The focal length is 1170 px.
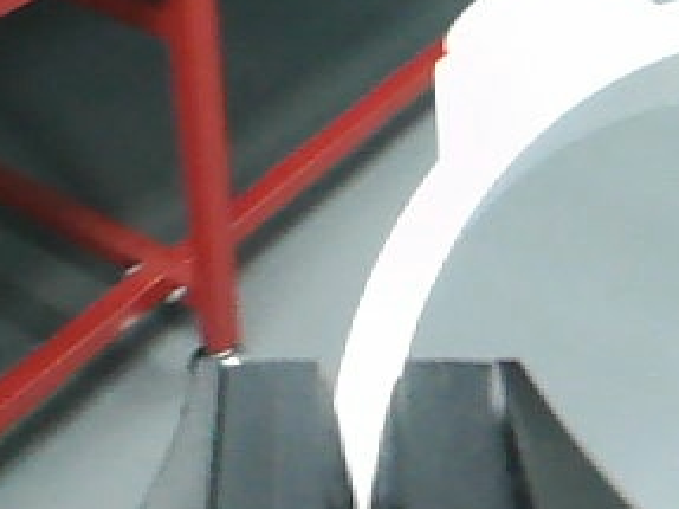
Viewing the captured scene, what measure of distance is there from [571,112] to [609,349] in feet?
0.195

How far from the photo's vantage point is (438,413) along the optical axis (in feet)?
0.339

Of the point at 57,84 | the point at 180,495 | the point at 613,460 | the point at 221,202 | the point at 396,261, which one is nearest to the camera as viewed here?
the point at 180,495

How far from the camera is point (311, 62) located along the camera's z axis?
7.783ft

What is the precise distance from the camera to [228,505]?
9.4 centimetres

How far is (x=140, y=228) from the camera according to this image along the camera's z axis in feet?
6.337

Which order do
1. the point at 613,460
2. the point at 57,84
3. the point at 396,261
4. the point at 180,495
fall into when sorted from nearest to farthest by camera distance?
the point at 180,495 → the point at 396,261 → the point at 613,460 → the point at 57,84

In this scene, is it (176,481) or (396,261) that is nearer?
(176,481)

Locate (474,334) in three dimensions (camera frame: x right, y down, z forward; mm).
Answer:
(23, 13, 200)

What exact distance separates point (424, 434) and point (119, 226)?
1816 millimetres

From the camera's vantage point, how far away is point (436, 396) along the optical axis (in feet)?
0.346

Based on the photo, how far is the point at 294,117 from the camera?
2.209 meters

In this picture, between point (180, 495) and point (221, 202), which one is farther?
point (221, 202)

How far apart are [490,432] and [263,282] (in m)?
1.809

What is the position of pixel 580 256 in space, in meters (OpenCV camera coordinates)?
(0.043, 0.000, 0.211)

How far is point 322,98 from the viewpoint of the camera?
7.439 feet

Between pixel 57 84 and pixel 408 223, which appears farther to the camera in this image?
pixel 57 84

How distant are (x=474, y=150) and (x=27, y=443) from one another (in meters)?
1.573

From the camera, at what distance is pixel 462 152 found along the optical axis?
171 mm

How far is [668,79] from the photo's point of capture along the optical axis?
0.181m

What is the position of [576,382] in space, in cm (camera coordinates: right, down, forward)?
(4.3, 2.3, 21.5)

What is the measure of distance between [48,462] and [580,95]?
1545 millimetres
